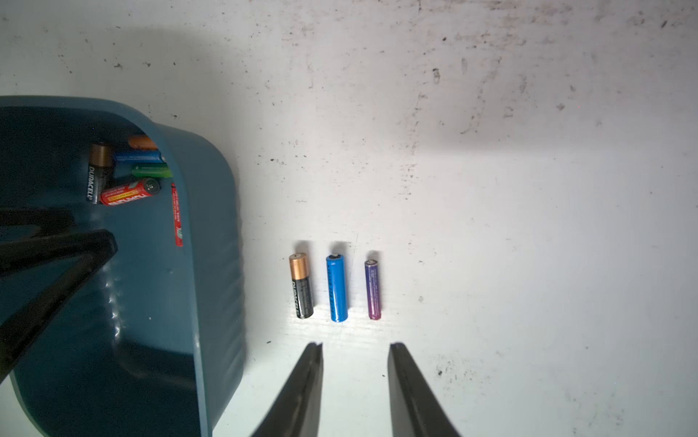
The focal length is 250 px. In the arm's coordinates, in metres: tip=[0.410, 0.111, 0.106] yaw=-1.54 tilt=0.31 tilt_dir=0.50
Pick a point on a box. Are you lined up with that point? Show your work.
Box: at (211, 235)
Where the gripper would land: (367, 267)
Error right in the picture ≈ -0.097 m
Error up in the picture ≈ 0.028 m
Picture right, in the arm's axes = (cos(yaw), sin(yaw)) = (cos(-1.54), sin(-1.54)) = (0.031, -1.000)
Picture up, in the arm's axes = (-sin(yaw), cos(yaw)) = (1.000, 0.031)
Move = error right * picture right + error up * picture up = -0.097 * (0.031, -1.000) + 0.028 * (1.000, 0.031) = (0.025, 0.098) m
Goal = tip + move = (0.410, 0.111) + (0.025, 0.098) = (0.435, 0.209) m
Length of the move = sqrt(0.025^2 + 0.098^2) = 0.101 m
Lined up (within 0.02 m)? 0.101 >= 0.02, so no
